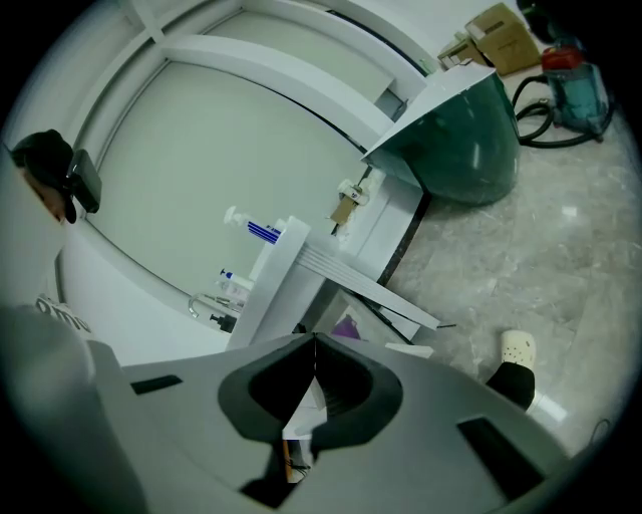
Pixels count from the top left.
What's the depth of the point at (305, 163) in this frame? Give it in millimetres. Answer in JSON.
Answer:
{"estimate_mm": 896}
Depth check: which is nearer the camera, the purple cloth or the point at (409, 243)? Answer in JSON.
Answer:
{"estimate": "purple cloth"}
